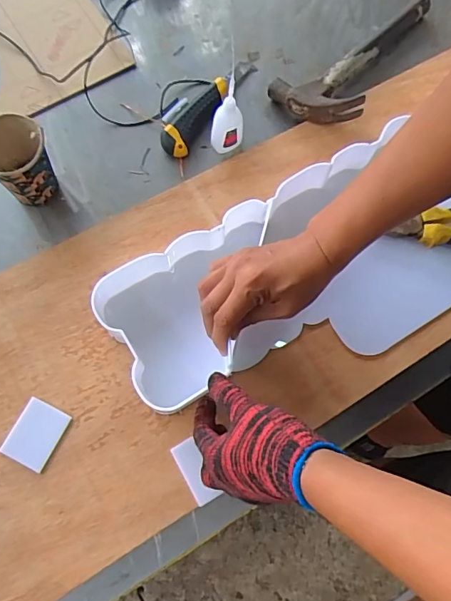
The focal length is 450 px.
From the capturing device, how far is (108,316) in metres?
0.52

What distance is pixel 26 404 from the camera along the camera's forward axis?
484mm

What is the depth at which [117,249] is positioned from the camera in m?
0.54

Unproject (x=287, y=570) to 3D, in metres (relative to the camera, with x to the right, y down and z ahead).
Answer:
(0.154, 0.672, 1.131)

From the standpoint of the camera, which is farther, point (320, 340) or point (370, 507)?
point (320, 340)

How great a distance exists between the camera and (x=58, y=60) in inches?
24.99

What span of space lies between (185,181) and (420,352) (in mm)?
349

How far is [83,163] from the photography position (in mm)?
595

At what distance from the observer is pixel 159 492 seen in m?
0.47

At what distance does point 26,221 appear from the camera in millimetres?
568

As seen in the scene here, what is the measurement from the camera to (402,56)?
0.68m

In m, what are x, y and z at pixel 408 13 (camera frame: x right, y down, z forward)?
(0.268, -0.421, 0.669)

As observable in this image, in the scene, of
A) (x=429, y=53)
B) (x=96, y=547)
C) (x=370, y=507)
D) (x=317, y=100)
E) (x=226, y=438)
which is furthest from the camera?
(x=429, y=53)

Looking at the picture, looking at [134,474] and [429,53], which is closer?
[134,474]

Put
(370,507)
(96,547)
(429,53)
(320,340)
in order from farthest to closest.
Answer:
(429,53), (320,340), (96,547), (370,507)

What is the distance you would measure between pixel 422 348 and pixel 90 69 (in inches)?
22.17

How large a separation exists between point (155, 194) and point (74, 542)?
1.332ft

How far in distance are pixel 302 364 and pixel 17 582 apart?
360mm

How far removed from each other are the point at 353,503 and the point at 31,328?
0.38m

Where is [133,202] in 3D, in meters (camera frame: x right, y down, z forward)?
(-0.120, -0.128, 0.587)

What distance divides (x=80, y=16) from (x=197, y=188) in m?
0.34

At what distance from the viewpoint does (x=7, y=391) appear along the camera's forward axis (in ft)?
1.60

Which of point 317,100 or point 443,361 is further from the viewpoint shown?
point 317,100
